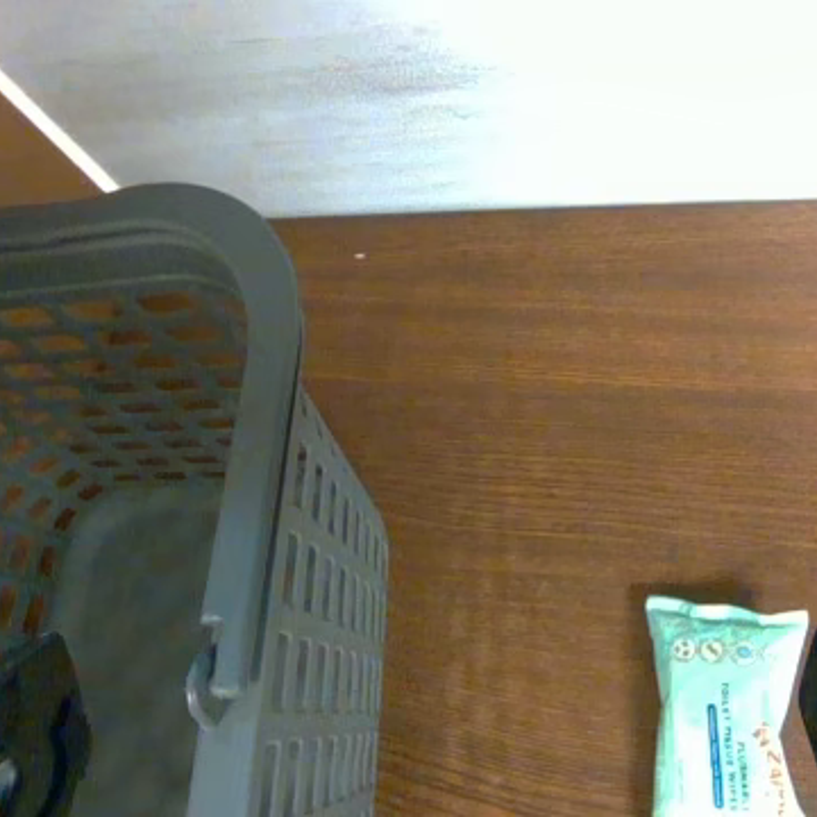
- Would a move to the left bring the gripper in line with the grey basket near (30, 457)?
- Yes
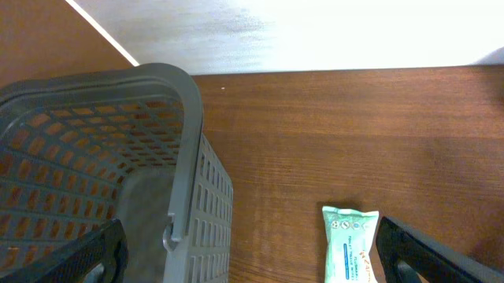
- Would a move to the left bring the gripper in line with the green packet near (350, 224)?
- No
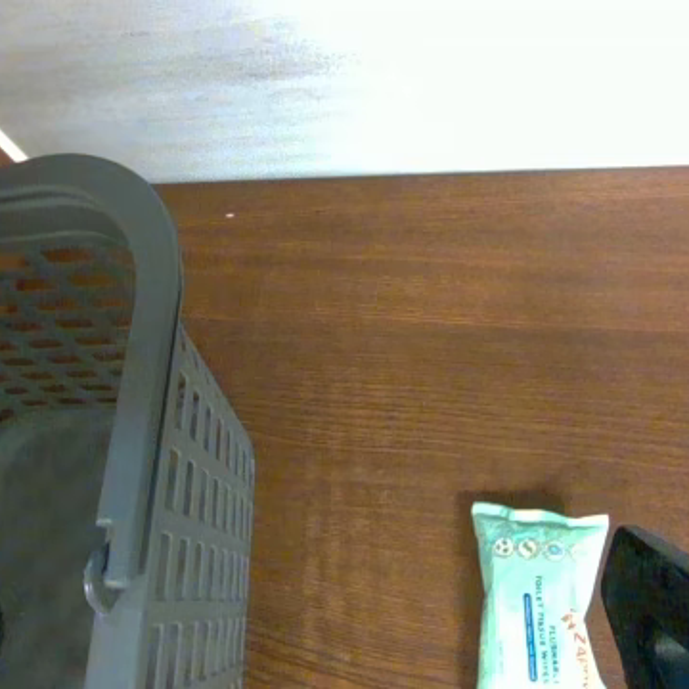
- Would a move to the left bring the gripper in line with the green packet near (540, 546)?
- No
